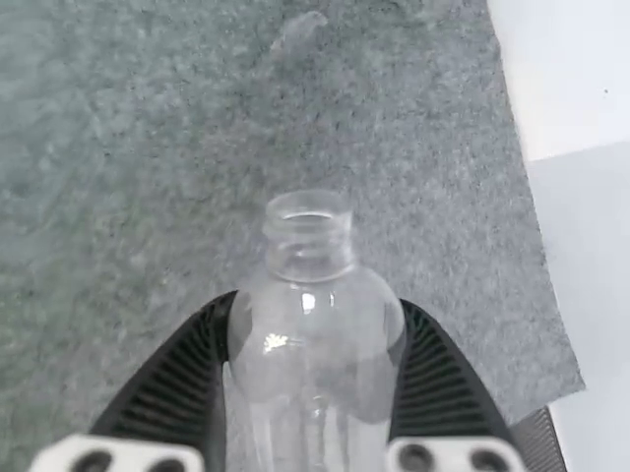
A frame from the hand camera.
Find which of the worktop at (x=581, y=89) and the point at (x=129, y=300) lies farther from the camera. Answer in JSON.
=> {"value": "worktop at (x=581, y=89)"}
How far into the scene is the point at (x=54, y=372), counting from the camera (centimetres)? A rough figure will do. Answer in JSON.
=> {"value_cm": 24}
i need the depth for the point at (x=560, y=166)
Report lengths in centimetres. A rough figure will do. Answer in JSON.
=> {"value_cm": 38}
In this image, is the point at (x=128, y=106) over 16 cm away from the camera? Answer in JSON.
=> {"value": true}
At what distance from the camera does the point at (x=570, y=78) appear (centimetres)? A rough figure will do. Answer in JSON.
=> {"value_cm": 36}
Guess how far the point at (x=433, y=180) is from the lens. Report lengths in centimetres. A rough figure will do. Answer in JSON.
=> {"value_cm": 35}
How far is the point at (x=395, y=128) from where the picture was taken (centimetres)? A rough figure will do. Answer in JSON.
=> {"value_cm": 34}
